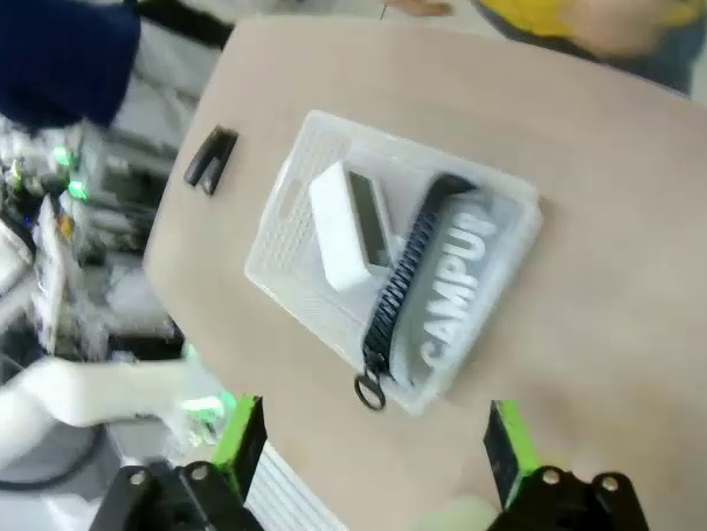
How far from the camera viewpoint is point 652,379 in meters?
0.281

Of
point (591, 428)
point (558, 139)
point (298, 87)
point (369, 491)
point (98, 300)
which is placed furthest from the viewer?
point (98, 300)

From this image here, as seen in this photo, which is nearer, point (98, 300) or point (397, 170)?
point (397, 170)

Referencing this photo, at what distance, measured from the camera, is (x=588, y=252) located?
0.334 m

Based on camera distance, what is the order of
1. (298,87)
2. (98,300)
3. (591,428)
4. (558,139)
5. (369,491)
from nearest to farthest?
(591,428) < (558,139) < (369,491) < (298,87) < (98,300)

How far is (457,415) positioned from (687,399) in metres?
0.223

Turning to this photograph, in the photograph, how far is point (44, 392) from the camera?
0.580 metres

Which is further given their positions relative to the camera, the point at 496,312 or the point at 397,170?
the point at 397,170

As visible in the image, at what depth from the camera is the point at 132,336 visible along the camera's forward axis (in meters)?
2.165

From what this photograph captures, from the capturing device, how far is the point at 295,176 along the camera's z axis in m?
0.490

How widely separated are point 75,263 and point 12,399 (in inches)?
65.77

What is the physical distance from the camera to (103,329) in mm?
2091

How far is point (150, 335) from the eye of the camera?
228.8cm

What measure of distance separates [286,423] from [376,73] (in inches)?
18.83

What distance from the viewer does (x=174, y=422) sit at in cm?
81.1

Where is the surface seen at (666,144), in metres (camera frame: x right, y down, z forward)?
(0.278, -0.110, 0.293)

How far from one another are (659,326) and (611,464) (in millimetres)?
125

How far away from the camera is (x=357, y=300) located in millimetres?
486

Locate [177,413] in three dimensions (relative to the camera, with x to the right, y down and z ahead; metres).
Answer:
(-0.370, 0.308, 0.798)

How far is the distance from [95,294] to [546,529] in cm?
246.2

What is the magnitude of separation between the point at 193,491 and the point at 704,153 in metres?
0.418

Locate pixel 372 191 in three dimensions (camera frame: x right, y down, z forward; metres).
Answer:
(0.021, -0.083, 0.470)

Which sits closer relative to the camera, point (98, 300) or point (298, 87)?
point (298, 87)
